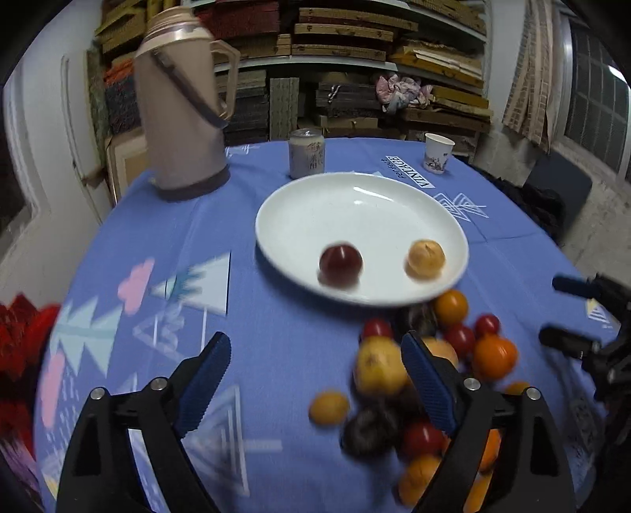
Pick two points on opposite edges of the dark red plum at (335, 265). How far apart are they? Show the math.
Actual size ≈ 4.0 cm
Endpoints: (319, 265), (362, 266)
Size in pixels = sqrt((362 - 319)^2 + (266 - 265)^2) = 43 px
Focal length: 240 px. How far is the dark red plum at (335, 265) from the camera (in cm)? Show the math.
Depth = focal length * actual size / size in pixels = 240 * 4.0 / 43 = 22.3 cm
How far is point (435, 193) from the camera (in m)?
0.413
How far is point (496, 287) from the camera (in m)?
0.247
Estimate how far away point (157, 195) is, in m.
0.407
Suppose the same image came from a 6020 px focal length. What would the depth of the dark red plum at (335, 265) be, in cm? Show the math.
Depth = focal length * actual size / size in pixels = 6020 * 4.0 / 43 = 560.0 cm
